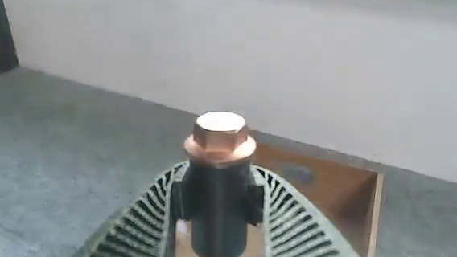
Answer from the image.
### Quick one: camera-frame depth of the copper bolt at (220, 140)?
4.3 in

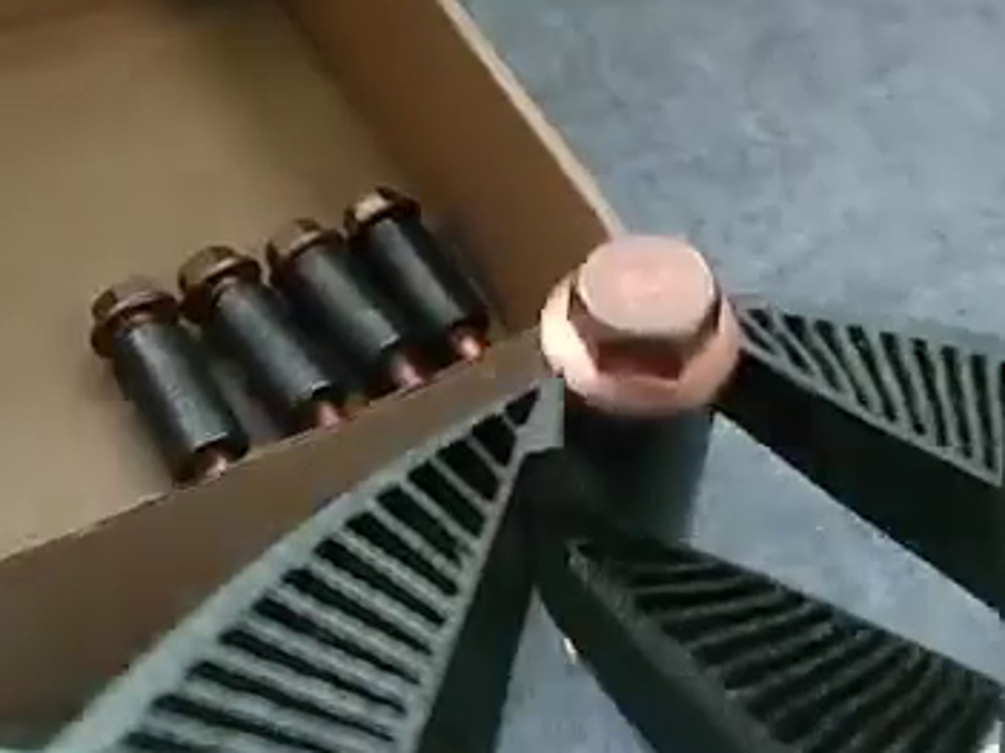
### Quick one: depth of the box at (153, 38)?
13.6 in

